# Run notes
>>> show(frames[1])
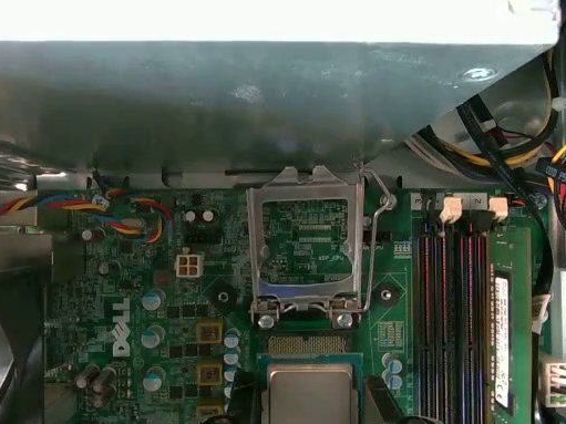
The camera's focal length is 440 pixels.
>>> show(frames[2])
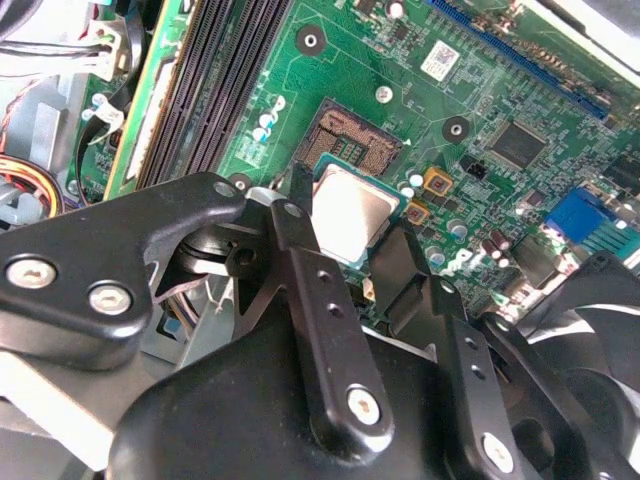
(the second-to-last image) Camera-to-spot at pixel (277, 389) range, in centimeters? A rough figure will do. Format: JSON {"result_cm": 15}
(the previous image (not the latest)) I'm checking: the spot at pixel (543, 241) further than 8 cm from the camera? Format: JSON {"result": true}
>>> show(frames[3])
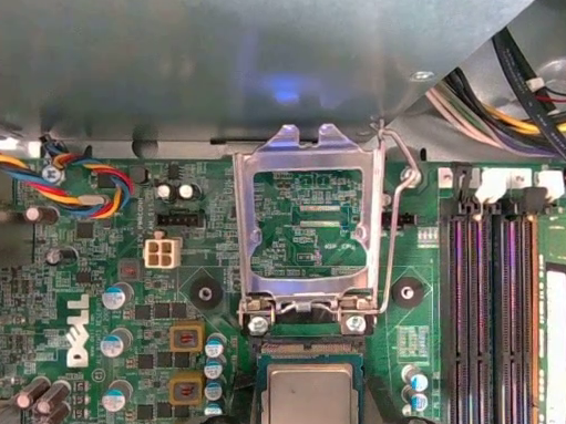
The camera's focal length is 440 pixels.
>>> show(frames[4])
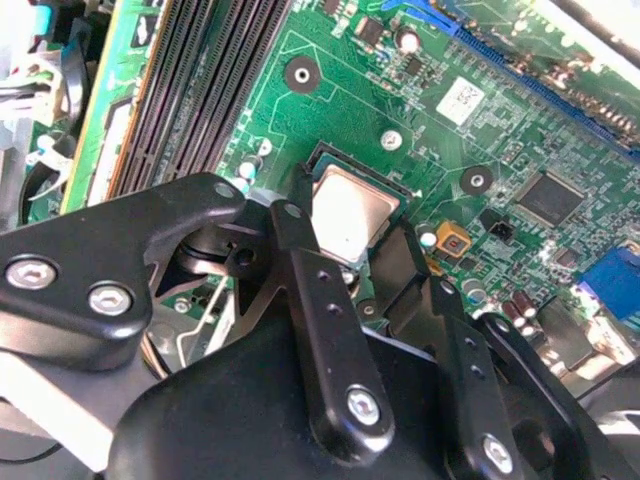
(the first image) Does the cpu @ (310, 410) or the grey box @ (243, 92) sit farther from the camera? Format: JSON {"result": "cpu"}
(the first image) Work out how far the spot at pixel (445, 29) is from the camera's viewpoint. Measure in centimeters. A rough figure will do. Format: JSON {"result_cm": 6}
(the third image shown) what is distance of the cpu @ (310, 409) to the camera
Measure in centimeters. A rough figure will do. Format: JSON {"result_cm": 15}
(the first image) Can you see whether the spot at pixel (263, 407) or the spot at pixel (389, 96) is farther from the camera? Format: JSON {"result": "spot at pixel (263, 407)"}
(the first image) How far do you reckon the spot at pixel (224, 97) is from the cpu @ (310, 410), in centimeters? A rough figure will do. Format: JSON {"result_cm": 11}
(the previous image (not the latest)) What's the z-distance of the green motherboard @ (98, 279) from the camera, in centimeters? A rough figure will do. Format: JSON {"result_cm": 16}
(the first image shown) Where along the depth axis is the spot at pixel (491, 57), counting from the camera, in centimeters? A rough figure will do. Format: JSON {"result_cm": 7}
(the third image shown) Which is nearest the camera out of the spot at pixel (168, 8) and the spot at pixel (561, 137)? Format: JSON {"result": "spot at pixel (168, 8)"}
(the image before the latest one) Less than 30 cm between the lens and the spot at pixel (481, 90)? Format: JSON {"result": true}
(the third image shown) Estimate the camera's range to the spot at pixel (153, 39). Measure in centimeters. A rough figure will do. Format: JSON {"result_cm": 8}
